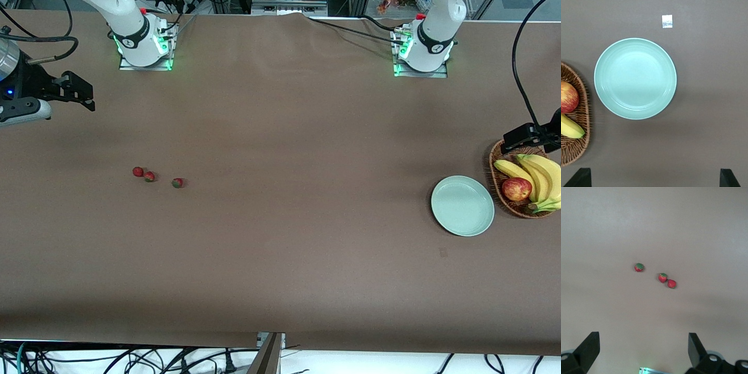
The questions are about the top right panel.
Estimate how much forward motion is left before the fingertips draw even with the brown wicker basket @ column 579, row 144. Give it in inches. Estimated 14.8 inches.
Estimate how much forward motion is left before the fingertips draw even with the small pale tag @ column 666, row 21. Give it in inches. Estimated 14.9 inches.
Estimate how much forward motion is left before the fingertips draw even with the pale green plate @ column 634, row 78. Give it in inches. Estimated 15.0 inches.
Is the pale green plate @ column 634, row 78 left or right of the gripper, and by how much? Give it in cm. Looks like 7.7 centimetres left.
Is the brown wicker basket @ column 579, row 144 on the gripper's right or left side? Left for the brown wicker basket @ column 579, row 144.
